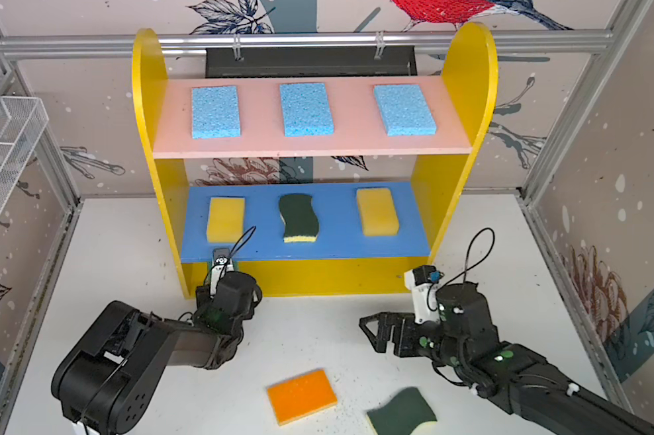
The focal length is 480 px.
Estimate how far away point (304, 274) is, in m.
1.046
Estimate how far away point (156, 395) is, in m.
0.554
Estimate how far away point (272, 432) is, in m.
0.866
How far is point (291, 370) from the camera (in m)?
0.926
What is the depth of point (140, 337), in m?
0.574
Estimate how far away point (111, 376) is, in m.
0.515
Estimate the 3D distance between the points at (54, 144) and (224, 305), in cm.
66.0
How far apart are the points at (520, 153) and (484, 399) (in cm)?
78.8
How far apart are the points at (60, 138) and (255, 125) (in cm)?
61.3
